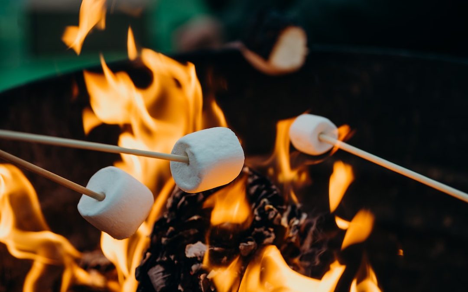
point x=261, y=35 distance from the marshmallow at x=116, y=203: 6.4 inches.
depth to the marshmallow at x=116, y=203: 11.4 inches.
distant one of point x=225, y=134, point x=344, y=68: Point x=344, y=68.
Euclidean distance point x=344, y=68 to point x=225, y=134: 6.6 inches.
